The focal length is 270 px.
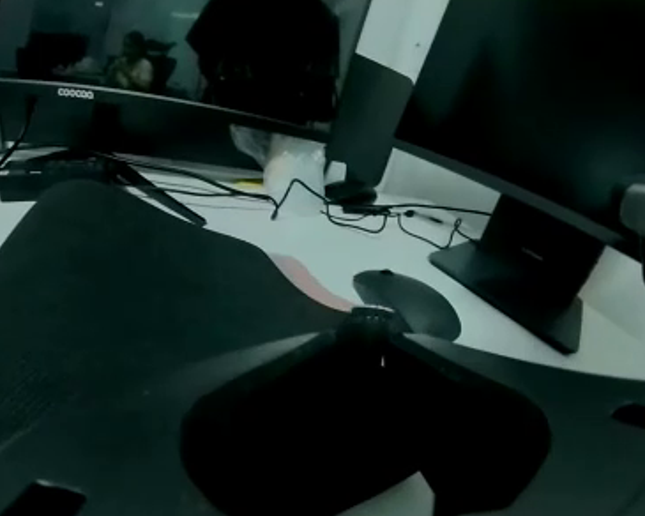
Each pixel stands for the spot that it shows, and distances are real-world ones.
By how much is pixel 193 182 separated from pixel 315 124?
189 mm

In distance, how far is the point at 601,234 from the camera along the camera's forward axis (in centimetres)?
20.1

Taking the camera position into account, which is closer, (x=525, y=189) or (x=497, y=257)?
(x=525, y=189)

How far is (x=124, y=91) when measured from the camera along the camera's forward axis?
221mm

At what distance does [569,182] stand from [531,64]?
0.167 m

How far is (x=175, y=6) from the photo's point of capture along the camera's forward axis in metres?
0.186

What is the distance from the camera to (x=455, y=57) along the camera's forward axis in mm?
302

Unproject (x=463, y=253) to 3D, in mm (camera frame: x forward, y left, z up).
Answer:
(365, -209, 1)

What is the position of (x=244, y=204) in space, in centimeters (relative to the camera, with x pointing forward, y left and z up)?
(34.8, 10.5, 7.0)

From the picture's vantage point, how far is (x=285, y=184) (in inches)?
13.77

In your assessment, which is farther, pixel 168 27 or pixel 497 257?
pixel 497 257

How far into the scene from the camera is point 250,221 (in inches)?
12.42

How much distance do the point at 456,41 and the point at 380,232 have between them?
1.079ft

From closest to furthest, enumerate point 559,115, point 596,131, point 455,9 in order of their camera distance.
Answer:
point 596,131, point 559,115, point 455,9

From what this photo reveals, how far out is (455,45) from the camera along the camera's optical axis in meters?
0.297

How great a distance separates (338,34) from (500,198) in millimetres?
335

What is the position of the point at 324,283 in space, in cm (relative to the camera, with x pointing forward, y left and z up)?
(25.5, -0.1, -2.4)

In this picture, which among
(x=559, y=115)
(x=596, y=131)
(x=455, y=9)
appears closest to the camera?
(x=596, y=131)

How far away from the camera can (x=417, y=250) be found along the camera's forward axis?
366 millimetres

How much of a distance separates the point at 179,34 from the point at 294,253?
267mm

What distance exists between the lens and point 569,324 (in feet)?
0.818

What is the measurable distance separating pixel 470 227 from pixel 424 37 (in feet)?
1.362

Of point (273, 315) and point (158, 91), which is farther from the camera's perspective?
point (158, 91)
